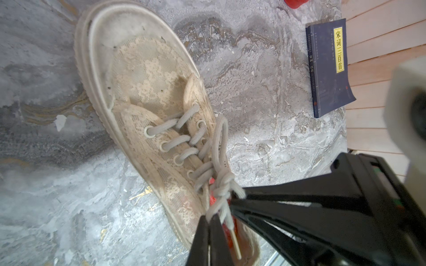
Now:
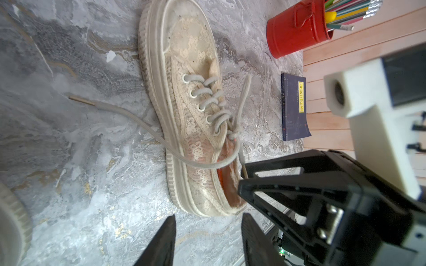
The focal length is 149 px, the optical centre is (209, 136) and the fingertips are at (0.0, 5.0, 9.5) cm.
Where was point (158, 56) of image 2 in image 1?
[105, 116]
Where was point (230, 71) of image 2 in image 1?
[227, 62]
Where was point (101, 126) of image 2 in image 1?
[78, 203]
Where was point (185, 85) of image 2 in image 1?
[151, 140]
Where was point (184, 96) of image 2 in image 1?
[153, 155]
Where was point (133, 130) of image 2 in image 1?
[117, 190]
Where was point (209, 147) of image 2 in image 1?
[199, 207]
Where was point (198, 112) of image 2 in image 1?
[177, 167]
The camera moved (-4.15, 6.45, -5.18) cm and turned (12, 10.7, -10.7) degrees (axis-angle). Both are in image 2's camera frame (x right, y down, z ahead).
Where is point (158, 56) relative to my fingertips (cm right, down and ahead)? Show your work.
Same point in image 1: (105, 116)
Lens distortion: small
Without the rotation = (105, 116) rotated by (-12, -10.7, 10.7) degrees = (64, 122)
Shift in x = 64 - 158 = -94 px
Pixels from centre = 64 - 209 = -145 px
Depth = (focal length * move right - pixels from centre * move ahead) / shift = (149 * (-4.15) - (-145) * (-5.18)) / (-94) = (-618.35 - 751.1) / (-94) = -1369.45 / (-94) = 14.6 cm
Right of the camera ≈ -4.9 cm
Down from the camera ≈ -7.3 cm
From the fingertips = (right, down, depth) - fingertips = (-4.9, -7.3, 14.6) - (0.0, 5.0, 9.5) = (-4.9, -12.3, 5.1) cm
Between the fingers? no
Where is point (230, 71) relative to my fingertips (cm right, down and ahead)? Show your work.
Same point in image 1: (227, 62)
Lens distortion: small
Without the rotation = (227, 62) rotated by (-12, -10.7, 10.7) degrees = (208, 100)
Shift in y = 100 - 71 = 29 px
Pixels from centre = 100 - 136 = -36 px
Depth = (focal length * move down - pixels from centre * move ahead) / shift = (149 * 6.45 - (-36) * (-5.18)) / 29 = (961.05 - 186.48) / 29 = 774.57 / 29 = 26.7 cm
Right of the camera ≈ 3.8 cm
Down from the camera ≈ -10.8 cm
From the fingertips = (right, down, depth) - fingertips = (3.8, -10.8, 26.7) - (0.0, 5.0, 9.5) = (3.8, -15.8, 17.2) cm
Between the fingers? no
